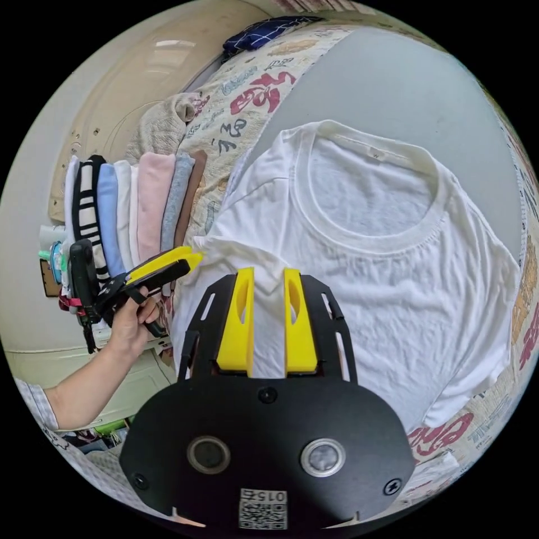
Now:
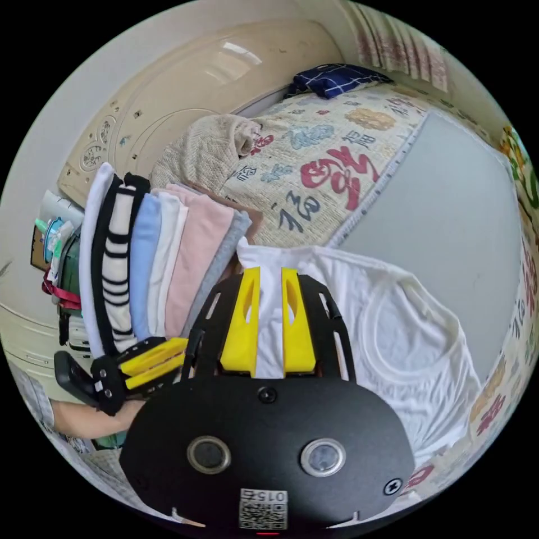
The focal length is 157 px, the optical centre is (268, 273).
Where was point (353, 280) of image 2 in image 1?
[274, 154]
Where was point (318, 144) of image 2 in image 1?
[244, 82]
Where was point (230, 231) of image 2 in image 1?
[175, 171]
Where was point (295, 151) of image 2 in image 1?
[227, 97]
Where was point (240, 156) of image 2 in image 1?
[187, 122]
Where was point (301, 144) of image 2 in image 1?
[231, 89]
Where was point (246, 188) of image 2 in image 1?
[192, 141]
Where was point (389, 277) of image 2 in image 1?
[306, 133]
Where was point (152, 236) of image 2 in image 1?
[112, 190]
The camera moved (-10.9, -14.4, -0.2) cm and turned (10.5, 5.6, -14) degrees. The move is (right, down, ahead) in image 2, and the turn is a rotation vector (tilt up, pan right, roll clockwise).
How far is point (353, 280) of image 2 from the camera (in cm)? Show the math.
Same point in image 1: (274, 154)
Lens distortion: too large to triangulate
Depth by eye ≈ 22.9 cm
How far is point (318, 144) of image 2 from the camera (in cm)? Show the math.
Same point in image 1: (244, 82)
Lens distortion: too large to triangulate
Depth by eye ≈ 34.4 cm
